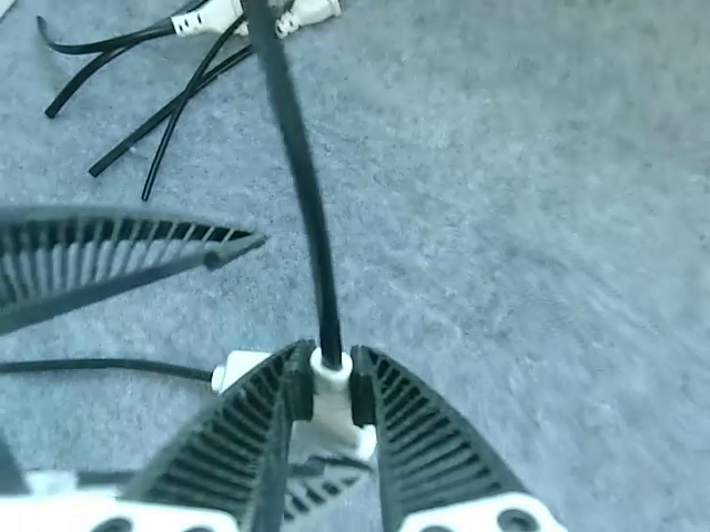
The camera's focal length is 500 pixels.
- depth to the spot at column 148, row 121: 0.28 m
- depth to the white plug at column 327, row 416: 0.13 m
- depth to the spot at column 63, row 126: 0.28 m
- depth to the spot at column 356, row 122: 0.26 m
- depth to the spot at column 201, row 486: 0.08 m
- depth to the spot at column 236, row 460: 0.09 m
